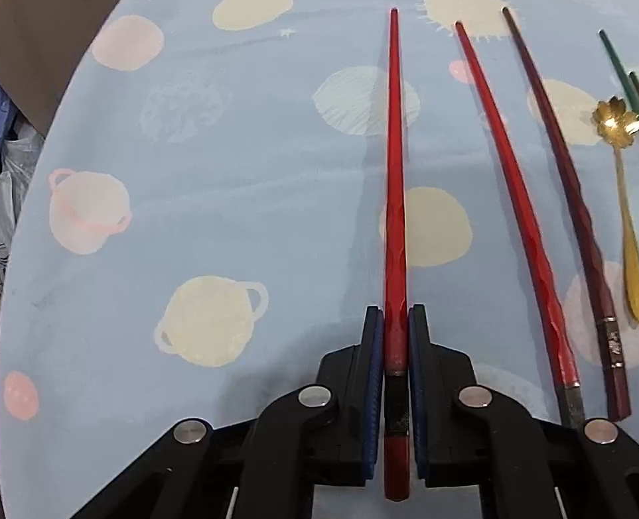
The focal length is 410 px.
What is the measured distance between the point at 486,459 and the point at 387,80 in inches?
6.91

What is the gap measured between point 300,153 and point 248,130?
0.095ft

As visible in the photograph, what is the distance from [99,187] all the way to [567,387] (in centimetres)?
21.3

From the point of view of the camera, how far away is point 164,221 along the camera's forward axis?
0.164 m

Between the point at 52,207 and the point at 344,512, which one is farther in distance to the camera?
the point at 52,207

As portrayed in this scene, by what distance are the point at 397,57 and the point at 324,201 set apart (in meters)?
0.091

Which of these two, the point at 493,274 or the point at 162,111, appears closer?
the point at 493,274

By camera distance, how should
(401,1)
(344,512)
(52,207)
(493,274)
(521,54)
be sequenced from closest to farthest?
(344,512), (493,274), (52,207), (521,54), (401,1)

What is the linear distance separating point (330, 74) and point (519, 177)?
0.346 ft

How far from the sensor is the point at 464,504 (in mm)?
113

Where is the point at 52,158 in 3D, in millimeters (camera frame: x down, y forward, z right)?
(-45, 172, -140)

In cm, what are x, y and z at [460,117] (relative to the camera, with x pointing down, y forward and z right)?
(-6.6, 17.3, 6.4)

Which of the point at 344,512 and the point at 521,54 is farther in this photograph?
the point at 521,54

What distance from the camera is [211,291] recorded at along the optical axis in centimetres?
15.1

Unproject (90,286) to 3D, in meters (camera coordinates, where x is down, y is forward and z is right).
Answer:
(0.014, 0.155, -0.098)

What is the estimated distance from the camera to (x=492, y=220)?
0.496ft

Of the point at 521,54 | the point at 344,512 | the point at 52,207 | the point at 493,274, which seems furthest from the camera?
the point at 521,54

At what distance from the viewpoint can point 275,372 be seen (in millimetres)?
138

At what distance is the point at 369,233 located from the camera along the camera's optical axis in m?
0.154

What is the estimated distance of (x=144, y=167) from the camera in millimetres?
177

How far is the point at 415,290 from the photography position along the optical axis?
143 millimetres

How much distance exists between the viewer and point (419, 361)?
0.090 meters

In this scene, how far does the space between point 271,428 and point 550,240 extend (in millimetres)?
132
